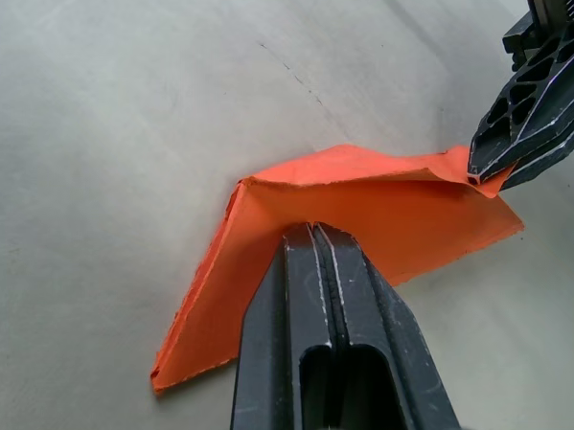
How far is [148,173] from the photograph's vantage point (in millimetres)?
98

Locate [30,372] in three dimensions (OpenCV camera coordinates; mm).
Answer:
(-50, 31, 73)

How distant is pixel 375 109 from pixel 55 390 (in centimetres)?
13.5

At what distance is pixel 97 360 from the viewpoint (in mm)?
78

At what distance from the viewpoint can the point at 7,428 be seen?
0.227 ft

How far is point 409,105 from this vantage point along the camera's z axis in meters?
0.16

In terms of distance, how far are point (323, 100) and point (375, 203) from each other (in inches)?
2.05

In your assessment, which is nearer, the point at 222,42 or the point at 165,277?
the point at 165,277

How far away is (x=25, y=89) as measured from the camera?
9.5 centimetres

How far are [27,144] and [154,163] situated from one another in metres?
0.03

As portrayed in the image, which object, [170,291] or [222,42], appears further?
[222,42]

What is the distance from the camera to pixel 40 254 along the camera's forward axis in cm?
8.1

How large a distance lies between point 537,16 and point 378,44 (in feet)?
0.20

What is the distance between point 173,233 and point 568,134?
130 millimetres

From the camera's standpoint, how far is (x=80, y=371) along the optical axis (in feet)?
0.25

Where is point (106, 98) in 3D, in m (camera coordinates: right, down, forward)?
(-0.049, -0.032, 0.102)

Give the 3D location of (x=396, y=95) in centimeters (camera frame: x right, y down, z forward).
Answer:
(4.6, -5.0, 15.9)

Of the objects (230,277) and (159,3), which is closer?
(230,277)

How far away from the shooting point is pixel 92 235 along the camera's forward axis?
0.09 m

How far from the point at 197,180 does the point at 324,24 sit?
94 millimetres

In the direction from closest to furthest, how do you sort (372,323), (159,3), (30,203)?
(372,323) < (30,203) < (159,3)

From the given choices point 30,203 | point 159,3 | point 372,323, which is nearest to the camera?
point 372,323

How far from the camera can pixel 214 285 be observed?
0.08 m
